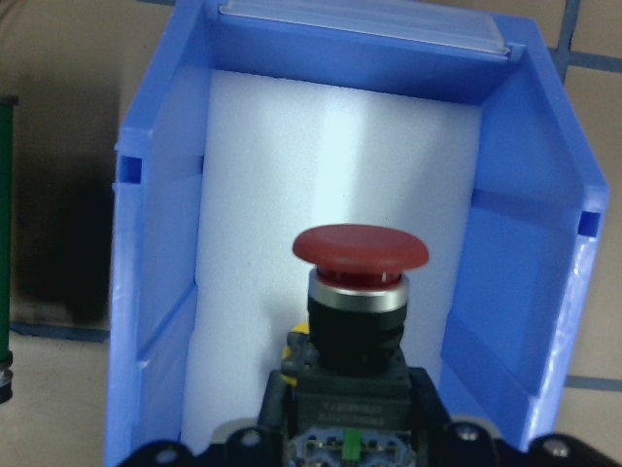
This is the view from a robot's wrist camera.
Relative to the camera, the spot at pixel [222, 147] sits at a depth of 28.3 centimetres.
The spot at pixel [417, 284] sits 30.6 centimetres from the camera.
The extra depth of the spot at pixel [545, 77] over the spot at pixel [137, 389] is 3.9 centimetres.
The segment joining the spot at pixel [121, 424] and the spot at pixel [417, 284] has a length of 19.5 centimetres.
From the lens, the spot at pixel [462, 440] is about 10.9 centimetres away.
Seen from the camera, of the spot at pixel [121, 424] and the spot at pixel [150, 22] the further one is the spot at pixel [150, 22].
